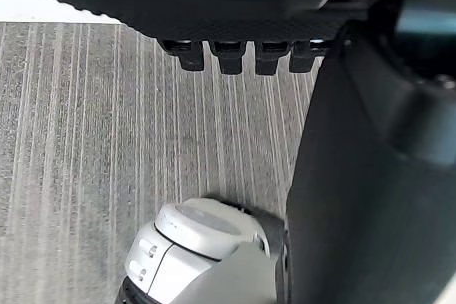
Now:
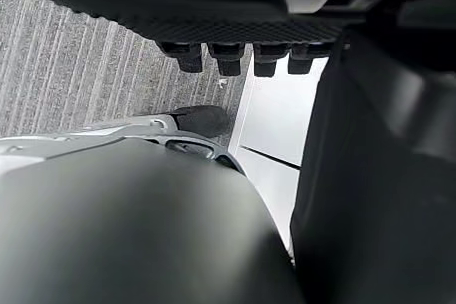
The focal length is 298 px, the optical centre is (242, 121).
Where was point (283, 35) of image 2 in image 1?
on the gripper
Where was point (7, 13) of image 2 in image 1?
[128, 157]
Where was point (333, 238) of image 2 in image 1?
on the gripper
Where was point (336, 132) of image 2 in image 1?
on the gripper
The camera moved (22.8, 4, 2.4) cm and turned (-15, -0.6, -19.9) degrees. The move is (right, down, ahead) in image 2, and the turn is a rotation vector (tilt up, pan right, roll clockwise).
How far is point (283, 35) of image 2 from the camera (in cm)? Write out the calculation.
In image 1: it moves with the camera, so can't triangulate
Depth by eye: about 7.0 cm
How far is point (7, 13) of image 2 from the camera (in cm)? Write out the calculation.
In image 1: (128, 157)
Lens distortion: small
Without the rotation = (128, 157) rotated by (15, 0.6, 19.9) degrees = (137, 39)
Disparity in x = 137 - 7 = 130 px
Pixels from centre = 137 - 242 = -105 px
Depth = (focal length * move right - pixels from centre * move ahead) / disparity = (298 * 22.8 - (-105) * 2.4) / 130 = (6794.4 - (-252)) / 130 = 7046.4 / 130 = 54.2 cm
